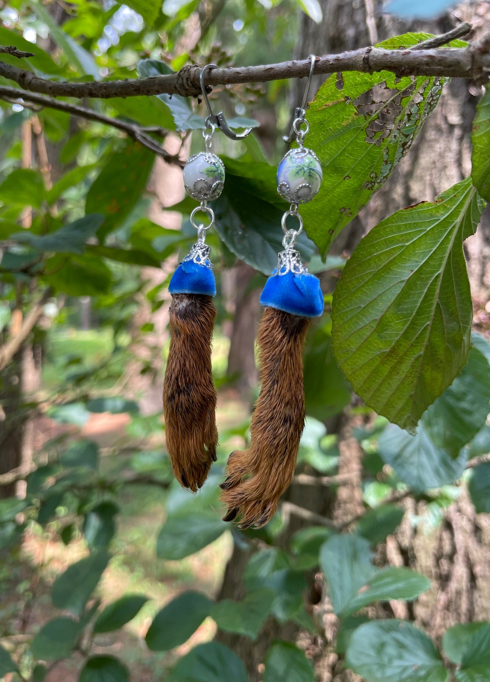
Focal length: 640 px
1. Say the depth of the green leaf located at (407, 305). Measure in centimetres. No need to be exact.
15 centimetres
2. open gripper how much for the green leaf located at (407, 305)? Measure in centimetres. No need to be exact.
3 centimetres
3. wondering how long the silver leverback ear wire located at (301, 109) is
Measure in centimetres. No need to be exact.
2 centimetres
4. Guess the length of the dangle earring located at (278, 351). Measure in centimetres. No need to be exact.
10 centimetres
